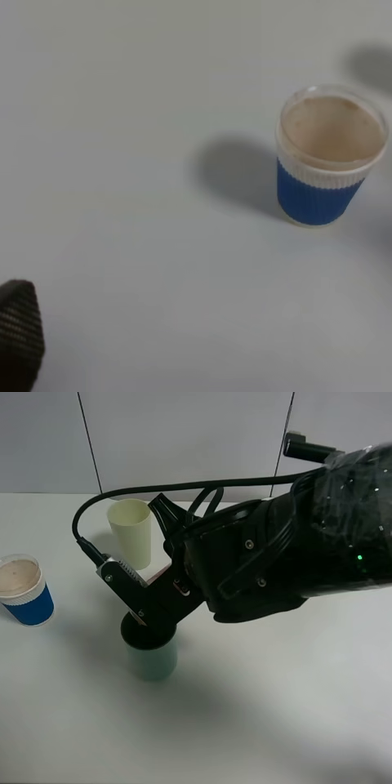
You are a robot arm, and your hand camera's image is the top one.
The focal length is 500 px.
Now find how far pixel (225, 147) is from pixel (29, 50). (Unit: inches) 10.2
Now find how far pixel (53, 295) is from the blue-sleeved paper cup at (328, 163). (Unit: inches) 8.6
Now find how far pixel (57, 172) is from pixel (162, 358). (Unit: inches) 7.8
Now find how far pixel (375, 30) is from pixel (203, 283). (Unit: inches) 14.3
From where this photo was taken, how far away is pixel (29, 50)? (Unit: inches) 21.9
